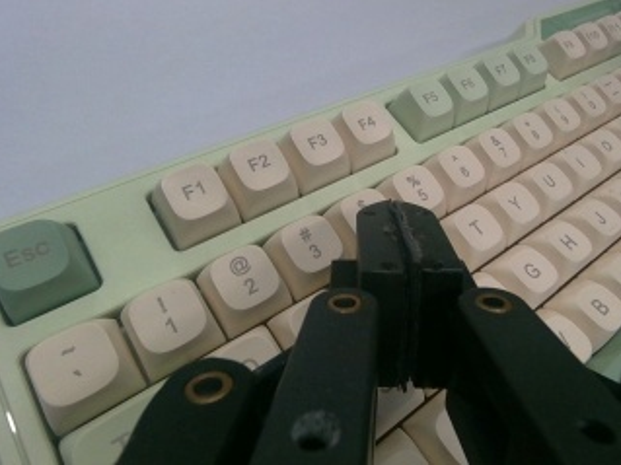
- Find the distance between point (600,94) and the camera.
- The depth is 163 mm.
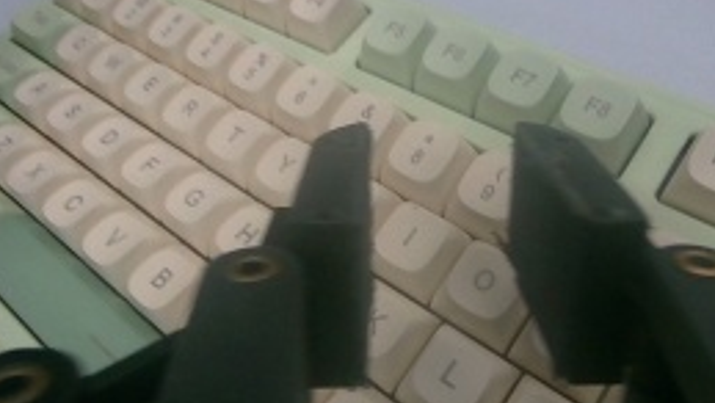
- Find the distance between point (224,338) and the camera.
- The depth is 64 mm.
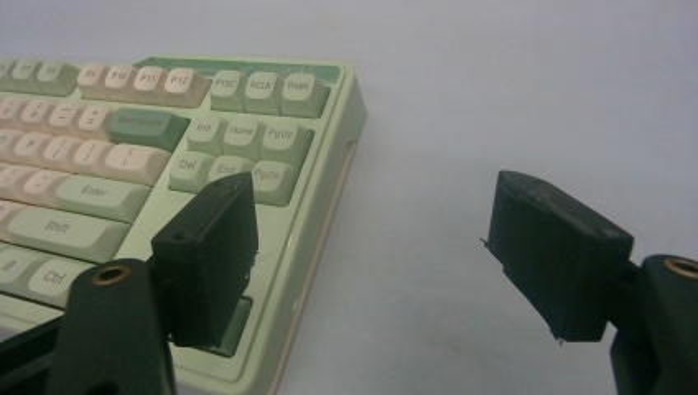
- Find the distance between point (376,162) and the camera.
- The depth is 185 mm.
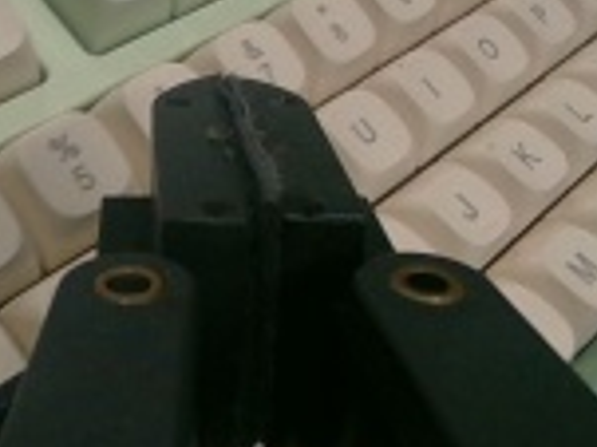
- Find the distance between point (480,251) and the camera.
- The depth is 143 mm.
